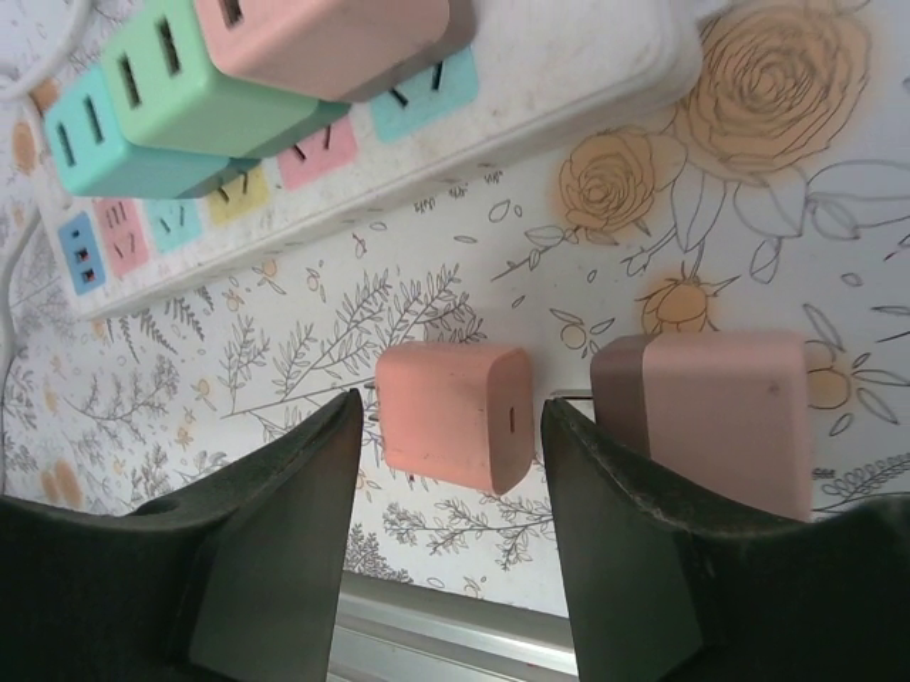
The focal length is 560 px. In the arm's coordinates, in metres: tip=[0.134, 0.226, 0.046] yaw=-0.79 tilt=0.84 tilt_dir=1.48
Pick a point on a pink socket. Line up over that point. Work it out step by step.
Pink socket: at (457, 404)
Spot straight below the gripper: (471, 399)
Gap right in the image ~ -0.004 m
Gap up in the image ~ -0.003 m
Image right, in the arm's axes = (cos(yaw), sin(yaw)) = (cos(-0.79), sin(-0.79)) = (0.704, -0.710)
Image up, in the arm's axes = (-sin(yaw), cos(yaw)) = (0.710, 0.704)
Move = gap right * image right + gap up * image up = -0.004 * (0.704, -0.710) + (-0.003) * (0.710, 0.704) = (-0.005, 0.001) m
Target = tip + move = (0.134, 0.226) + (-0.005, 0.001) = (0.129, 0.227) m
Distance to move = sqrt((-0.005)**2 + 0.001**2) = 0.005 m
Lined up before moving (within 0.02 m)? 0.005 < 0.02, so yes
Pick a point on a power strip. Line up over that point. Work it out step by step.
Power strip: at (550, 71)
Spot straight below the gripper: (471, 399)
Gap right in the image ~ 0.022 m
Gap up in the image ~ 0.081 m
Image right, in the arm's axes = (cos(yaw), sin(yaw)) = (cos(-0.79), sin(-0.79)) = (0.704, -0.710)
Image up, in the arm's axes = (-sin(yaw), cos(yaw)) = (0.710, 0.704)
Move = gap right * image right + gap up * image up = 0.022 * (0.704, -0.710) + 0.081 * (0.710, 0.704) = (0.073, 0.041) m
Target = tip + move = (0.134, 0.226) + (0.073, 0.041) = (0.207, 0.267) m
Distance to move = sqrt(0.073**2 + 0.041**2) = 0.084 m
Lined up before moving (within 0.02 m)? 0.084 >= 0.02, so no
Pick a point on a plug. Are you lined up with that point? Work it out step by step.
Plug: at (343, 50)
Spot straight below the gripper: (471, 399)
Gap right in the image ~ -0.010 m
Gap up in the image ~ 0.084 m
Image right, in the arm's axes = (cos(yaw), sin(yaw)) = (cos(-0.79), sin(-0.79)) = (0.704, -0.710)
Image up, in the arm's axes = (-sin(yaw), cos(yaw)) = (0.710, 0.704)
Move = gap right * image right + gap up * image up = -0.010 * (0.704, -0.710) + 0.084 * (0.710, 0.704) = (0.053, 0.066) m
Target = tip + move = (0.134, 0.226) + (0.053, 0.066) = (0.187, 0.292) m
Distance to move = sqrt(0.053**2 + 0.066**2) = 0.085 m
Lined up (within 0.02 m)? 0.085 >= 0.02, so no
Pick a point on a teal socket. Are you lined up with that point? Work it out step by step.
Teal socket: at (100, 164)
Spot straight below the gripper: (471, 399)
Gap right in the image ~ -0.088 m
Gap up in the image ~ 0.063 m
Image right, in the arm's axes = (cos(yaw), sin(yaw)) = (cos(-0.79), sin(-0.79)) = (0.704, -0.710)
Image up, in the arm's axes = (-sin(yaw), cos(yaw)) = (0.710, 0.704)
Move = gap right * image right + gap up * image up = -0.088 * (0.704, -0.710) + 0.063 * (0.710, 0.704) = (-0.017, 0.107) m
Target = tip + move = (0.134, 0.226) + (-0.017, 0.107) = (0.117, 0.333) m
Distance to move = sqrt((-0.017)**2 + 0.107**2) = 0.108 m
Lined up (within 0.02 m)? 0.108 >= 0.02, so no
